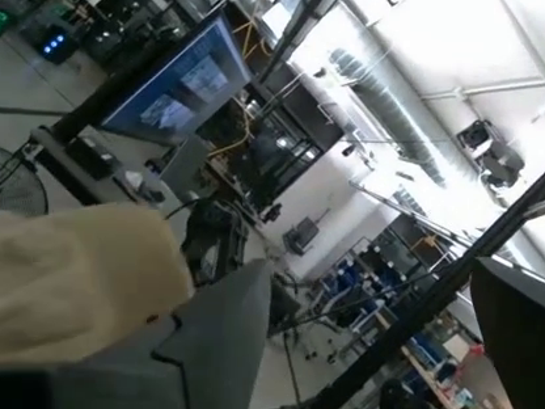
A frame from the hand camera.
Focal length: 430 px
[request] distance camera the spot at (x=309, y=75)
(Unit: m)
[reply] About 5.22 m.
[request] distance camera the spot at (x=374, y=47)
(Unit: m)
[reply] About 4.59 m.
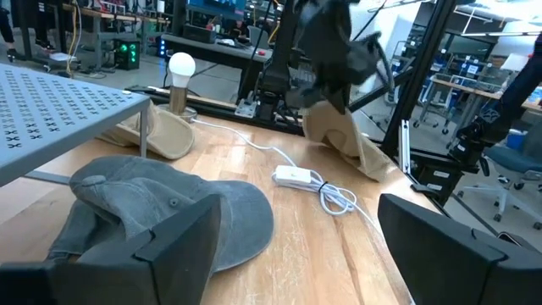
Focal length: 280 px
[request] distance camera the spot at (x=429, y=68)
(Unit: m)
[reply] About 0.71 m.
[request] distance camera the spot at (x=311, y=167)
(Unit: m)
[reply] About 0.58 m.
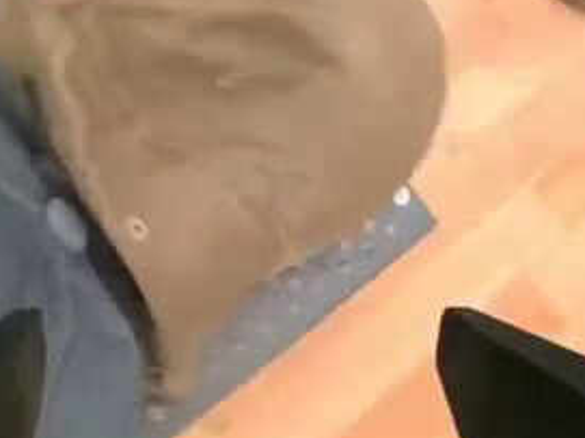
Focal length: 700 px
[request] distance camera the spot at (x=553, y=167)
(Unit: m)
[reply] About 0.58 m.
[request] distance camera the spot at (x=391, y=236)
(Unit: m)
[reply] About 0.36 m.
